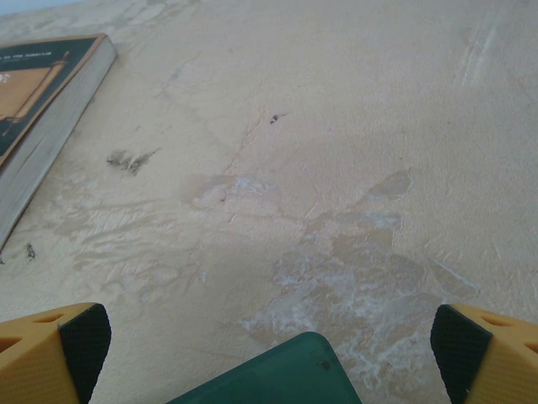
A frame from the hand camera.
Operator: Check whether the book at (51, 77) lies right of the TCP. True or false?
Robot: false
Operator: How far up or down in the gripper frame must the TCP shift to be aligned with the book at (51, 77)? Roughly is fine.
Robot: up by 4 centimeters
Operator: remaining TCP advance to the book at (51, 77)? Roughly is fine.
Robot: 19 centimeters
